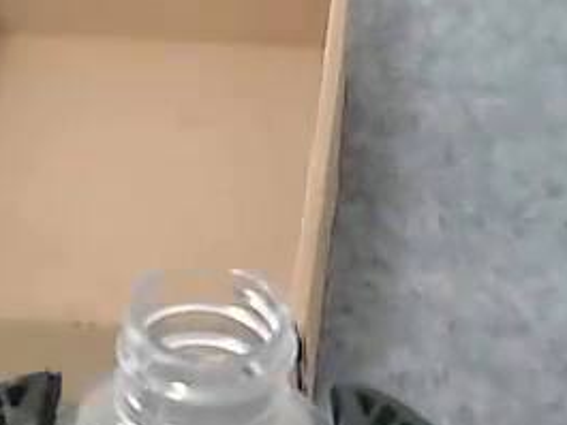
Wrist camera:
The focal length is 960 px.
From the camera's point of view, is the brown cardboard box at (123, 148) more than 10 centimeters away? Yes
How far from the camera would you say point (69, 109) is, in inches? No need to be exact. The camera is 14 inches from point (69, 109).
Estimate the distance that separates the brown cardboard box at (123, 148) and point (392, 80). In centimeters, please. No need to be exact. About 11 centimeters, straight-line.
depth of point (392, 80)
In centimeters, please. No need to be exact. It's roughly 37 centimeters from the lens.
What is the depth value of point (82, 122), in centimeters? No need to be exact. 36 centimeters.
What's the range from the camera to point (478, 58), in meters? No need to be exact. The depth is 0.38 meters.
